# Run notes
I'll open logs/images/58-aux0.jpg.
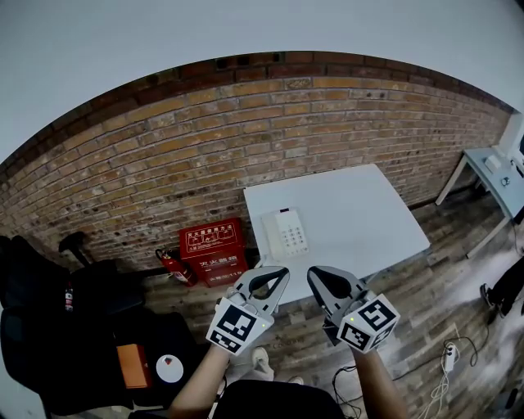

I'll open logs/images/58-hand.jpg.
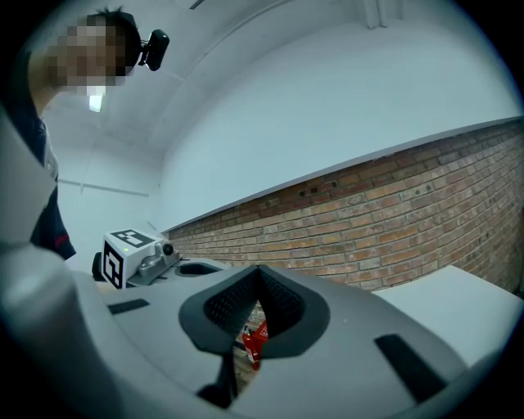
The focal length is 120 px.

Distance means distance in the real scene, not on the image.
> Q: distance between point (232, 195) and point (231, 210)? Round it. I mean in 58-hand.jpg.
22 centimetres
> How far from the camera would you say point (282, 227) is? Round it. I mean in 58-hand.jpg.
79 centimetres
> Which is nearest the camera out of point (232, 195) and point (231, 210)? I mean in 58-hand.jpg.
point (232, 195)
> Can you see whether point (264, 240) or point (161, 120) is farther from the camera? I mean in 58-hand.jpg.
point (161, 120)
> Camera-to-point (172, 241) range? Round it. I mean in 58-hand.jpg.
179 centimetres
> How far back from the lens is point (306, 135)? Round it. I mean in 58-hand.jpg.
61 centimetres
